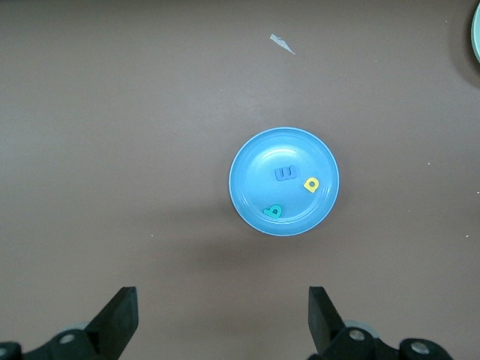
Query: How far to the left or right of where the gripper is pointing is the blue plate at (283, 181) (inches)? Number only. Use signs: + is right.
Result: +3.4
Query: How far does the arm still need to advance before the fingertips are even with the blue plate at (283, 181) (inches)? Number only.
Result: 15.0
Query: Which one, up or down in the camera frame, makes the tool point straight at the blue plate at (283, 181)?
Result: up
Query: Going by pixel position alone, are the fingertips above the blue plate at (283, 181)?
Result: no
